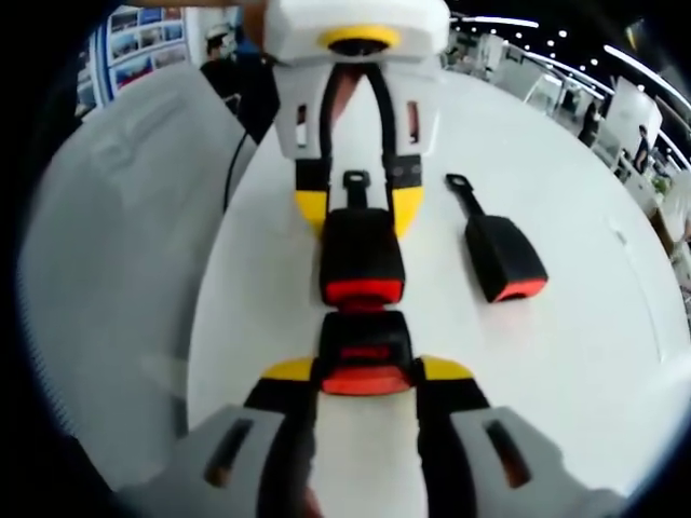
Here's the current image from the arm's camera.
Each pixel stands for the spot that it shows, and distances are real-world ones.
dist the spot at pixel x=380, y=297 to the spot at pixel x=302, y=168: 92mm
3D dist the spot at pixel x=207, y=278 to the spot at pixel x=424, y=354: 171mm
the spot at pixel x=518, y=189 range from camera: 234mm
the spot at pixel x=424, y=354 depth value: 128mm
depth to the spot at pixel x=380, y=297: 134mm
